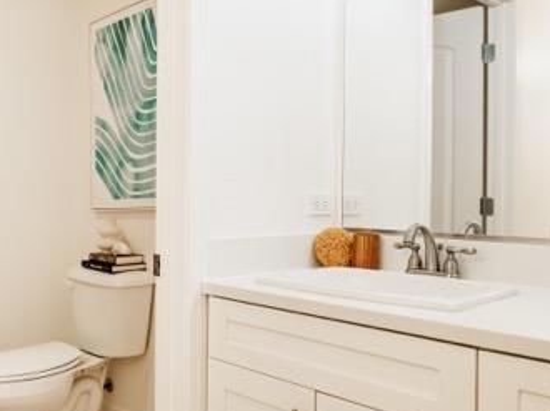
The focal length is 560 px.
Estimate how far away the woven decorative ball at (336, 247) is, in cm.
169.8
